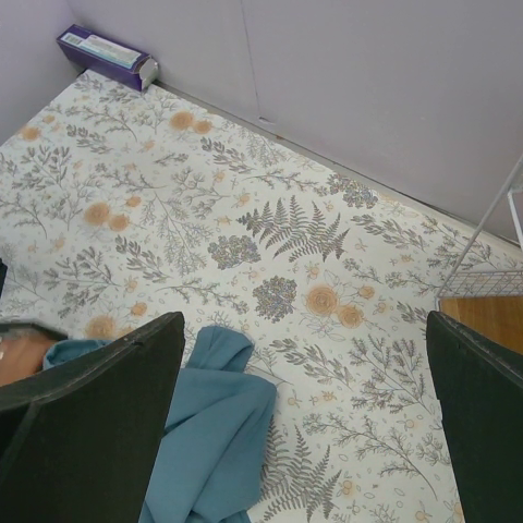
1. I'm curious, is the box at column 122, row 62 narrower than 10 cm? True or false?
true
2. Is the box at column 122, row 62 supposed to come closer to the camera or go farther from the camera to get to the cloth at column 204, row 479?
closer
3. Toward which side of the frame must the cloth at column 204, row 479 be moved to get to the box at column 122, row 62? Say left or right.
left
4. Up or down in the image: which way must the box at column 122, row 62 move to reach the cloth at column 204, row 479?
down
